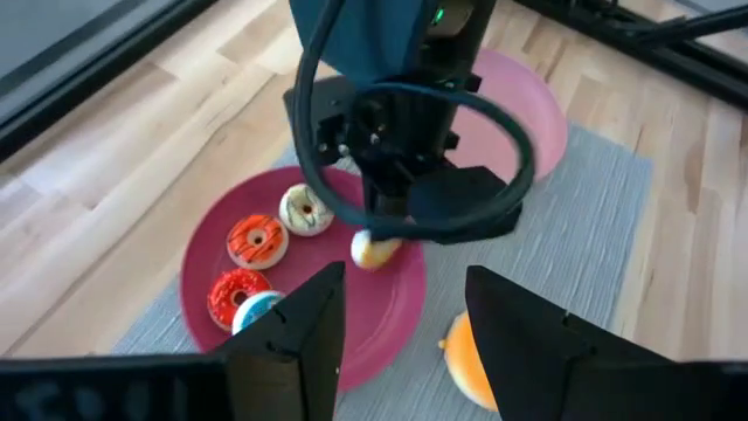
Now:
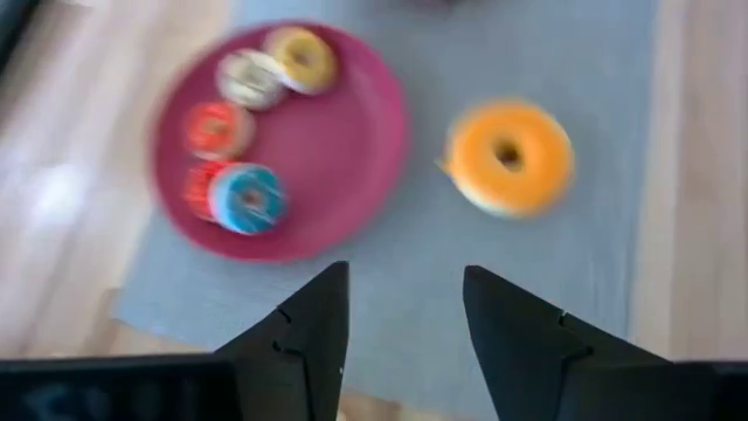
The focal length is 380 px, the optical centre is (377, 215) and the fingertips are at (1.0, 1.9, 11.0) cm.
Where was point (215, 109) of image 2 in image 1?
[262, 221]
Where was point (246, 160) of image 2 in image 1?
[270, 279]
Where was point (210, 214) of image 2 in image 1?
[228, 323]
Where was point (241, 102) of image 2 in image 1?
[287, 222]
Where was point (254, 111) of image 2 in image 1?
[291, 234]
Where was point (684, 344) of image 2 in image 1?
out of view
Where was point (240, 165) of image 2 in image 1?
[264, 283]
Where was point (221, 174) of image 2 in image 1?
[249, 289]
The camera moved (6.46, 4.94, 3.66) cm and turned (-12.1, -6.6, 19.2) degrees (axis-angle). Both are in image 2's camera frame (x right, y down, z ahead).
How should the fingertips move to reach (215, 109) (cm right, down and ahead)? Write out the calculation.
In image 1: (262, 221)
Lens distortion: small
Without the rotation = (262, 221) rotated by (12.1, 6.6, -19.2) degrees = (302, 172)
Disparity in x = 302 - 215 = 87 px
Pixels from centre = 302 - 377 = -75 px
Depth = (focal length * move right - pixels from centre * move ahead) / disparity = (380 * 6.46 - (-75) * 3.66) / 87 = (2454.8 - (-274.5)) / 87 = 2729.3 / 87 = 31.4 cm
Right of the camera = (x - centre x) * depth / focal length = (215 - 377) * 31.4 / 380 = -13.4 cm
Down from the camera = (y - centre y) * depth / focal length = (109 - 215) * 31.4 / 380 = -8.8 cm
Offset = (right, down, depth) - fingertips = (-13.4, -8.8, 31.4) - (1.0, 1.9, 11.0) = (-14.4, -10.7, 20.4) cm
Between the fingers? no
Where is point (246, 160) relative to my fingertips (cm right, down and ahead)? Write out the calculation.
In image 1: (270, 279)
Lens distortion: small
Without the rotation = (270, 279) rotated by (12.1, 6.6, -19.2) degrees = (330, 222)
Disparity in x = 330 - 246 = 84 px
Pixels from centre = 330 - 377 = -47 px
Depth = (focal length * move right - pixels from centre * move ahead) / disparity = (380 * 6.46 - (-47) * 3.66) / 84 = (2454.8 - (-172.02)) / 84 = 2626.82 / 84 = 31.3 cm
Right of the camera = (x - centre x) * depth / focal length = (246 - 377) * 31.3 / 380 = -10.8 cm
Down from the camera = (y - centre y) * depth / focal length = (160 - 215) * 31.3 / 380 = -4.5 cm
Offset = (right, down, depth) - fingertips = (-10.8, -4.5, 31.3) - (1.0, 1.9, 11.0) = (-11.8, -6.4, 20.3) cm
Between the fingers? no
